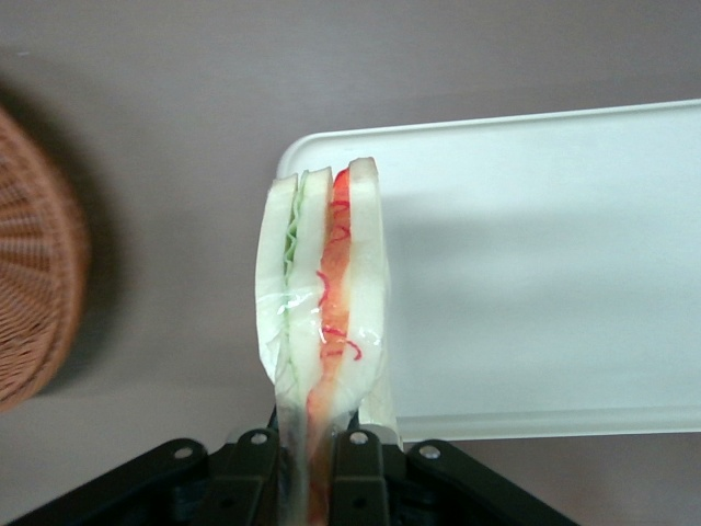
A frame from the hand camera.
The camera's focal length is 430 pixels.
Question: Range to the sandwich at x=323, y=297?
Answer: 14.1 centimeters

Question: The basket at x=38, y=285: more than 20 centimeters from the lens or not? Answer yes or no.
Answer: Yes

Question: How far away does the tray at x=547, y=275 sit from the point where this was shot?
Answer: 33.6 centimeters

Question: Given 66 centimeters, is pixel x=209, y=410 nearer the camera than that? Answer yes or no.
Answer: Yes

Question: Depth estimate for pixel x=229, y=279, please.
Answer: 35.5 centimeters

